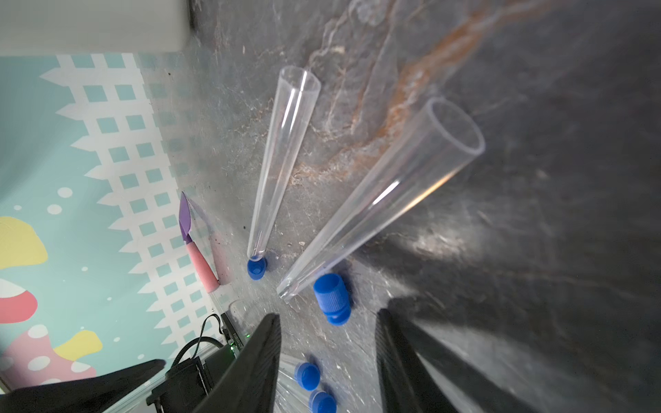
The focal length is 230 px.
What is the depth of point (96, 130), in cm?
49.9
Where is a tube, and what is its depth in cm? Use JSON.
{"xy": [409, 182], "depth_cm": 7.0}
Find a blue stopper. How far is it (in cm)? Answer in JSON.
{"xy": [331, 293], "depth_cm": 10.4}
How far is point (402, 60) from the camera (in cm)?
6.1
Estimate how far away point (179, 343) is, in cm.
71.2
